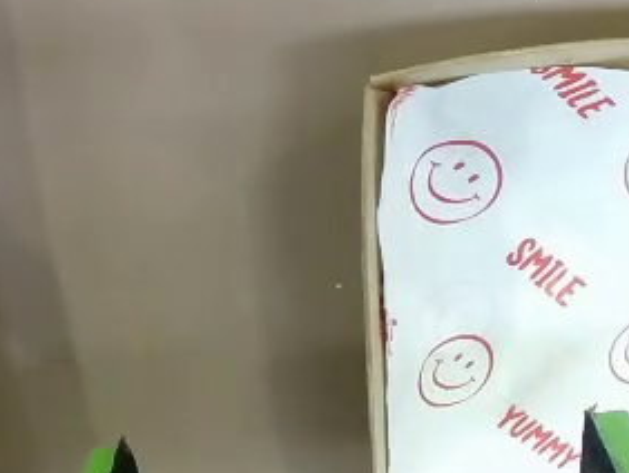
> Which of the surface at (119,36) and the surface at (199,380) is at the greater distance from the camera?
The surface at (199,380).
> From the viewpoint of this shot, is the surface at (92,179) under 8.5 centimetres away?
Nope.
> Where along the depth axis is the surface at (14,141), counting from the camera, in cm? A rough figure will do. Write numbers in words.
Fifteen centimetres.
